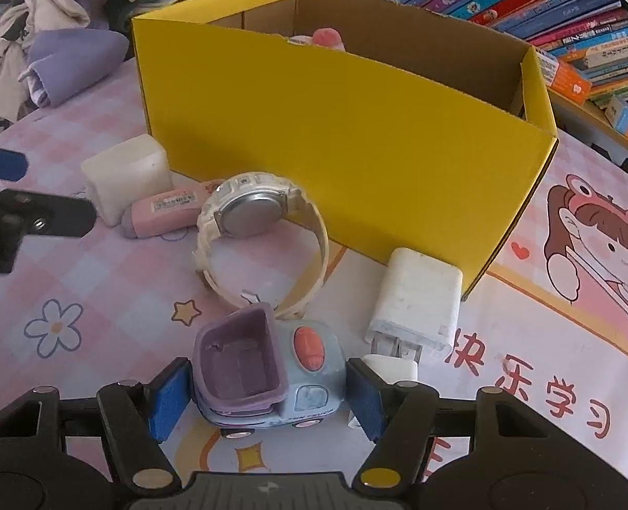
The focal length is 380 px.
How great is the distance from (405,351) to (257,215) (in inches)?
4.31

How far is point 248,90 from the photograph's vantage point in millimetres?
190

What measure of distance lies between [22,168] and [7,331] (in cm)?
10.0

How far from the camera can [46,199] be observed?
0.416ft

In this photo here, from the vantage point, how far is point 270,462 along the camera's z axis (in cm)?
15.3

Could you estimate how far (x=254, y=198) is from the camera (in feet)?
0.67

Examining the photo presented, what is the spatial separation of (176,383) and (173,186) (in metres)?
0.18

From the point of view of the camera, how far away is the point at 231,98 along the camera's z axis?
0.654 feet

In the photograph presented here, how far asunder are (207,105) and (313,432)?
0.19 metres

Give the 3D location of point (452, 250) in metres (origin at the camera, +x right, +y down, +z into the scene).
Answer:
(0.076, -0.003, 0.202)

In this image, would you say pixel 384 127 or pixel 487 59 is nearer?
pixel 384 127

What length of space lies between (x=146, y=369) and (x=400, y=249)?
147mm

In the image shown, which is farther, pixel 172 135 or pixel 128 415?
pixel 172 135

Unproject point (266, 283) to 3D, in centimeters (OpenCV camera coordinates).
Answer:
(-2.6, 1.6, 21.6)

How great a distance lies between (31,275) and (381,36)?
0.35m

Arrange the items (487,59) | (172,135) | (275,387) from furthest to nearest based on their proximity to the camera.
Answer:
1. (487,59)
2. (172,135)
3. (275,387)

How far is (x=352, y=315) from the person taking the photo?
209 mm

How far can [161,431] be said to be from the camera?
93 mm

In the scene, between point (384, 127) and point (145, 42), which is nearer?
point (384, 127)

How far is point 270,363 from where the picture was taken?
11.8cm

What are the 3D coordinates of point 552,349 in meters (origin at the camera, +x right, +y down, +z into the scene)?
(0.155, 0.057, 0.210)

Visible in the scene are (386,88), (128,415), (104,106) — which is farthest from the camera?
(104,106)

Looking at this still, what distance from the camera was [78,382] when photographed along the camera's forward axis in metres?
0.16
